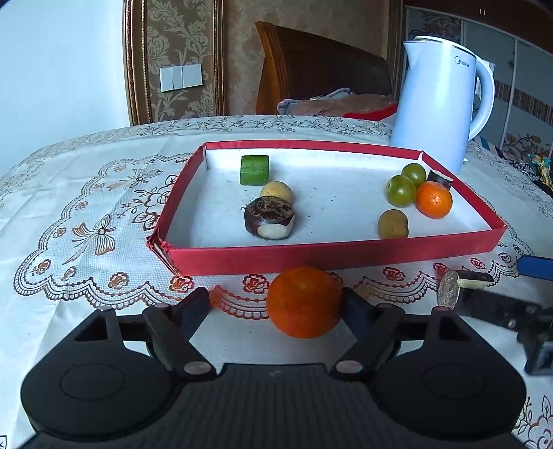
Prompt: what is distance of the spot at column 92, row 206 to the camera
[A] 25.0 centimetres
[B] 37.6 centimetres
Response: A

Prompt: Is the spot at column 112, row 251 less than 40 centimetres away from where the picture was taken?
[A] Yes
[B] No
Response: A

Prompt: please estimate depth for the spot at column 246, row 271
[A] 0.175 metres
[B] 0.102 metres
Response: A

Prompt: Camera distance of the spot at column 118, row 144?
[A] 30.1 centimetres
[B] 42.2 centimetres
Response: B

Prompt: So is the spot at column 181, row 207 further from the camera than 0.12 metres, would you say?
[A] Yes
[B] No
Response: A

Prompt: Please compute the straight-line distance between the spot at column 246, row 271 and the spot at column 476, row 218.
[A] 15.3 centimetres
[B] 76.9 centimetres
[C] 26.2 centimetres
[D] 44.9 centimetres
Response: C

